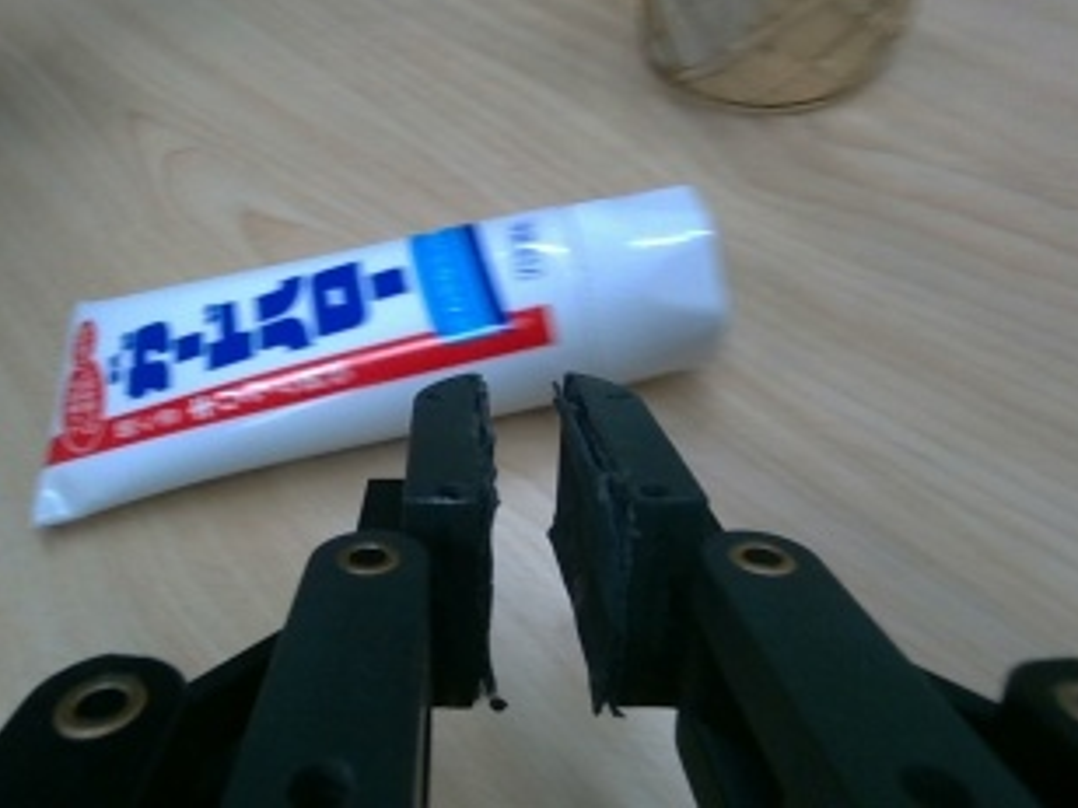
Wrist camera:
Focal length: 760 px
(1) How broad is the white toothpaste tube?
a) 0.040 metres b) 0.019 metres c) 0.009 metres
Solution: a)
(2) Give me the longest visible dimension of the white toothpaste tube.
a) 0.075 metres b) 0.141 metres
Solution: b)
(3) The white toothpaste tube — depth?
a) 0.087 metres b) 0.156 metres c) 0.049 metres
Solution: b)
